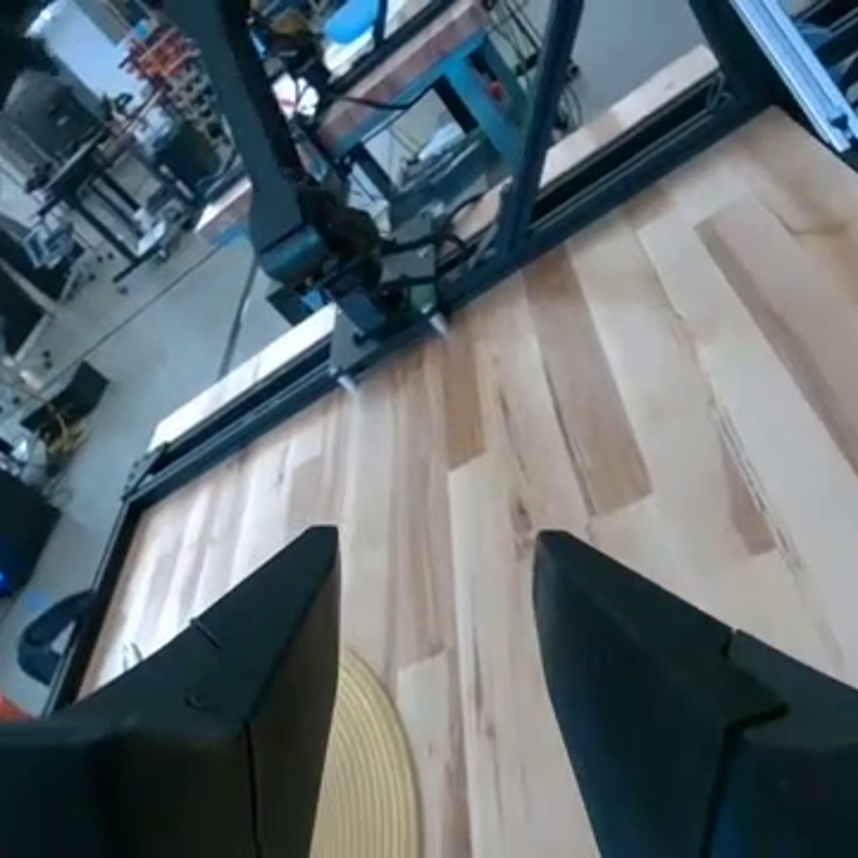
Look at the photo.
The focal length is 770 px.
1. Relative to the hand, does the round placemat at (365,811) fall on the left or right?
left
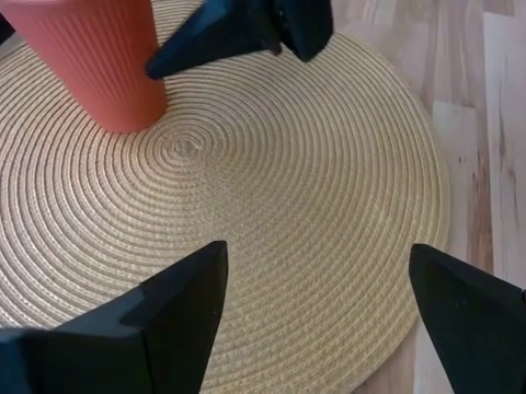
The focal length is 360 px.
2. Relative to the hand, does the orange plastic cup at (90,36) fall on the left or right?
left
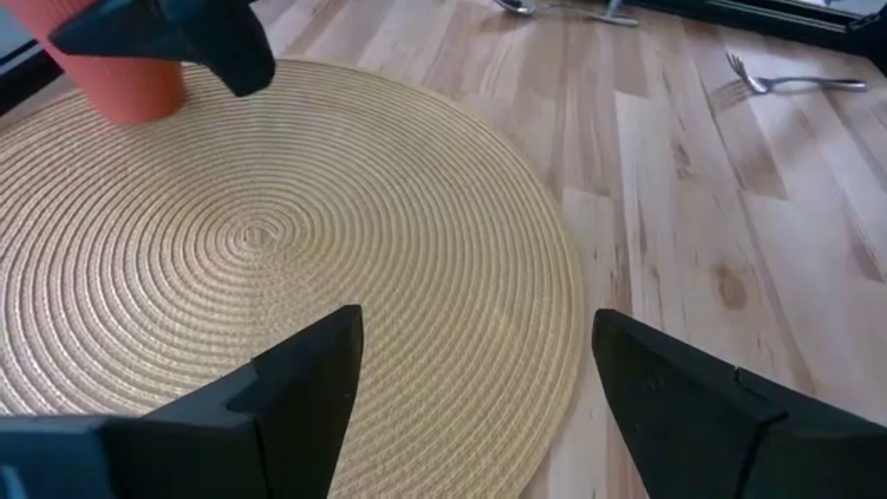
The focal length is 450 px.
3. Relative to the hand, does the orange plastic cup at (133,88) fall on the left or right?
left
